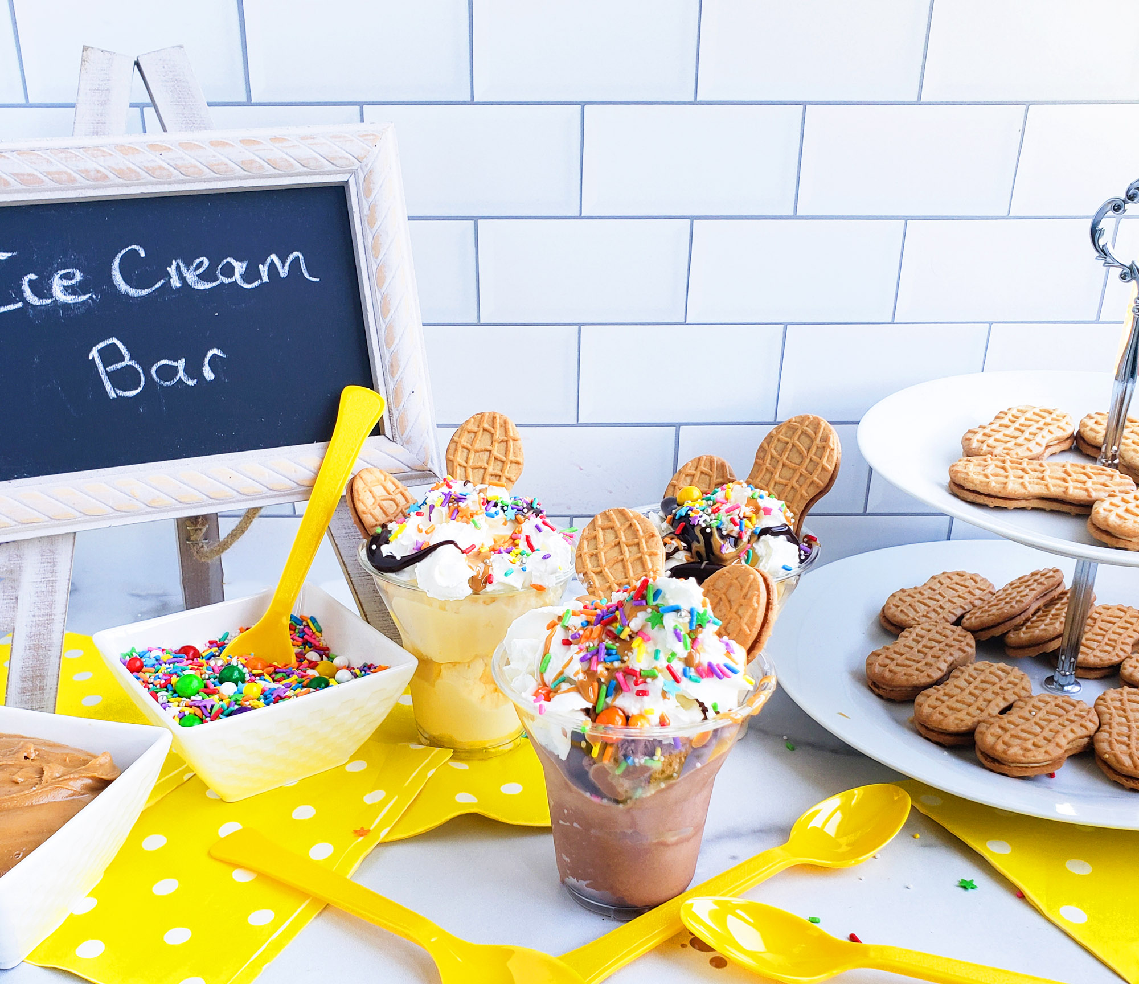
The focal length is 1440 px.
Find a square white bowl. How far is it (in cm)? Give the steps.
Location: (285, 721)
Opposite edges: (125, 689), (394, 700)
Size in the image = √((394 − 125)² + (700 − 689)²) = 269 px
Actual size ≈ 11.7 cm
Depth = focal length × actual size ÷ size in the image = 1440 × 11.7 ÷ 269 = 62.6 cm
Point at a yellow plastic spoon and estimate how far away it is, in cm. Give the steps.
Location: (311, 527)
Opposite edges: (258, 657), (368, 390)
Size in the image = √((368 − 258)² + (657 − 390)²) = 289 px
Actual size ≈ 13.4 cm
Depth = focal length × actual size ÷ size in the image = 1440 × 13.4 ÷ 289 = 66.8 cm
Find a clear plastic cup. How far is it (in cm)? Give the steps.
Location: (629, 798)
Opposite edges: (574, 898), (758, 655)
Size in the image = √((758 − 574)² + (898 − 655)²) = 305 px
Actual size ≈ 11.8 cm
Depth = focal length × actual size ÷ size in the image = 1440 × 11.8 ÷ 305 = 55.7 cm
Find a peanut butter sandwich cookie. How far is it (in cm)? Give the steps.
Location: (1035, 734)
Opposite edges: (977, 753), (1098, 717)
Size in the image = √((1098 − 977)² + (753 − 717)²) = 126 px
Actual size ≈ 5.4 cm
Depth = focal length × actual size ÷ size in the image = 1440 × 5.4 ÷ 126 = 61.7 cm
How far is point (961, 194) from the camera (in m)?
0.768
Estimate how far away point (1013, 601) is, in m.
0.707
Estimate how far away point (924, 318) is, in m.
0.798
